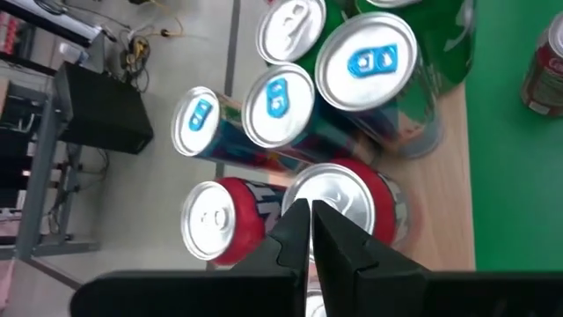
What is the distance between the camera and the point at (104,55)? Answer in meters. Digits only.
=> 2.847
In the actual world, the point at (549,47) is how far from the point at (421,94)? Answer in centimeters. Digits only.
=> 17.3
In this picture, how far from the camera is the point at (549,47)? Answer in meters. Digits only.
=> 0.229
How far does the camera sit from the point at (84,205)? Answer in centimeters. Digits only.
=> 263.0
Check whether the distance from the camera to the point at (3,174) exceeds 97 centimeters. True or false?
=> true
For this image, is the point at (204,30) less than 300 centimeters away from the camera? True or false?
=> true
